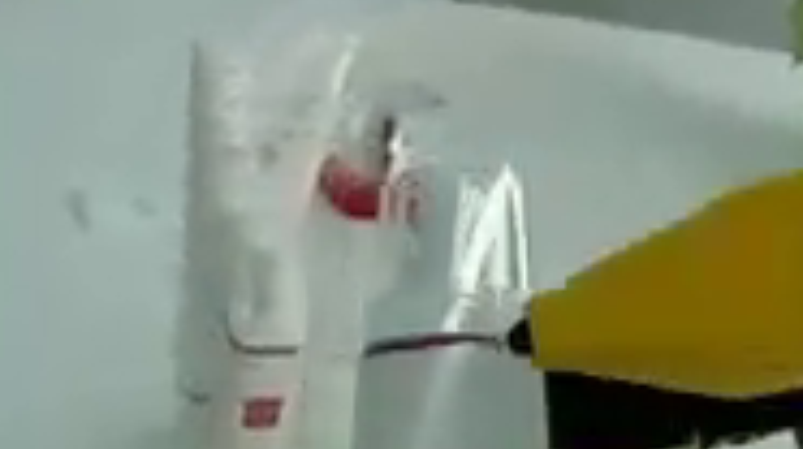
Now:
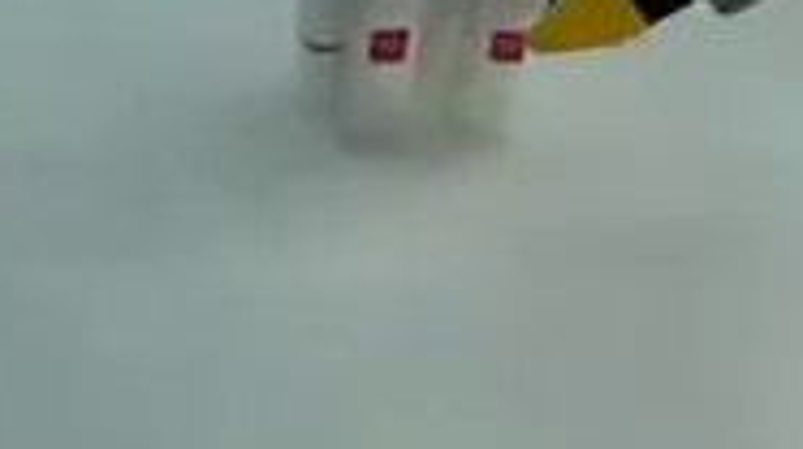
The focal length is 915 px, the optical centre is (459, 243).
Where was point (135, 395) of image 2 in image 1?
out of view
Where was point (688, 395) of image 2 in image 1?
out of view
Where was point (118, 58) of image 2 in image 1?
[3, 368]
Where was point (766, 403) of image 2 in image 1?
out of view
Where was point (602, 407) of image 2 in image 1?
out of view
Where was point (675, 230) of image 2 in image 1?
out of view
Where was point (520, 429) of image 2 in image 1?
out of view
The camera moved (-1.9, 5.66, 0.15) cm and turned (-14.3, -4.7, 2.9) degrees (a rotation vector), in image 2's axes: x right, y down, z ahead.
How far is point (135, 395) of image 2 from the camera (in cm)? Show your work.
Match in image 1: out of view, so can't triangulate
Depth by eye: about 27.3 cm
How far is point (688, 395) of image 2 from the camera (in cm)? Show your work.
Match in image 1: out of view, so can't triangulate
Depth by eye: about 30.9 cm
